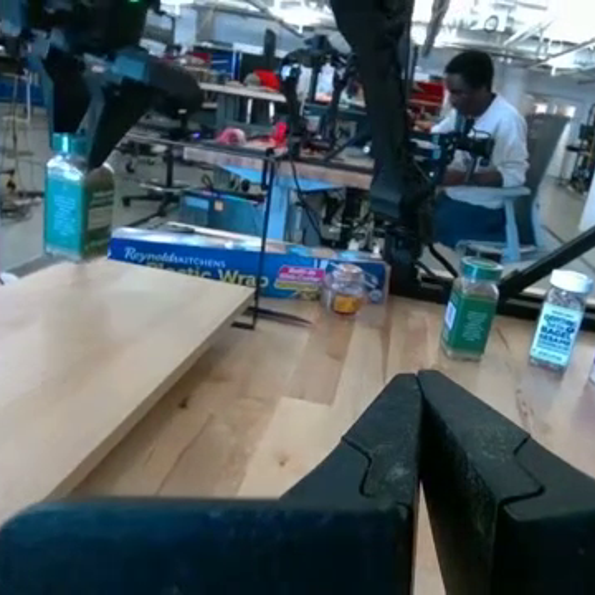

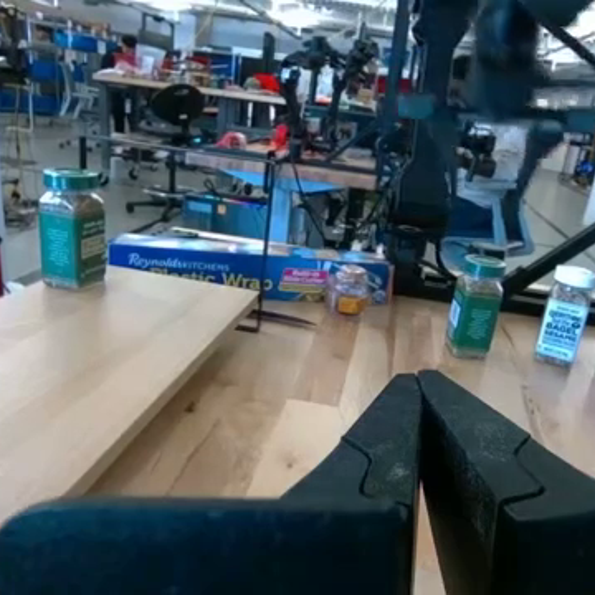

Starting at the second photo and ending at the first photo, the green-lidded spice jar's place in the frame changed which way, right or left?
Right.

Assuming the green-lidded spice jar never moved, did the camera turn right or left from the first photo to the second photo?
Right.

